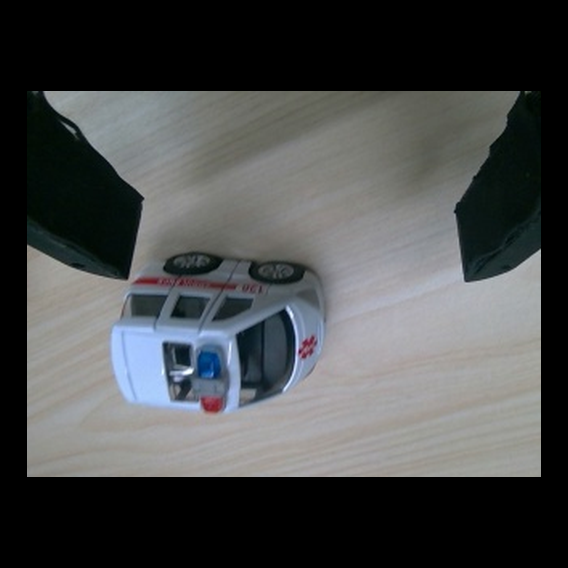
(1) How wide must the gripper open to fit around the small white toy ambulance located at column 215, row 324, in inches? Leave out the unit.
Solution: 2
